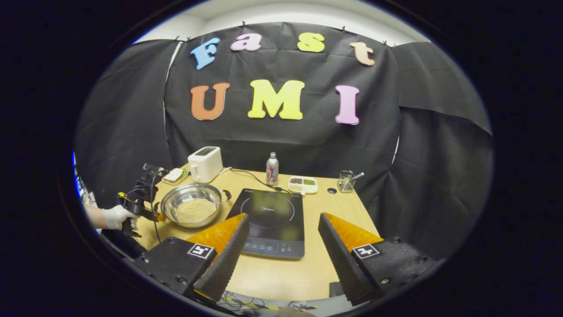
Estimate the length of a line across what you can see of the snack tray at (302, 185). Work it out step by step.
True size ≈ 15.8 cm
Opposite edges: (288, 184), (317, 187)
Apparent size = sqrt((317 - 288)^2 + (187 - 184)^2) = 29 px
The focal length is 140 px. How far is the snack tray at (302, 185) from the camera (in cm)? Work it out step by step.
Depth = focal length * true size / apparent size = 140 * 15.8 / 29 = 76.3 cm
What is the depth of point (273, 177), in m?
0.716
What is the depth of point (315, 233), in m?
0.425
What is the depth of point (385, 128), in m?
0.767
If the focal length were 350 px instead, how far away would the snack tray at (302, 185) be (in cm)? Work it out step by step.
Depth = focal length * true size / apparent size = 350 * 15.8 / 29 = 190.7 cm
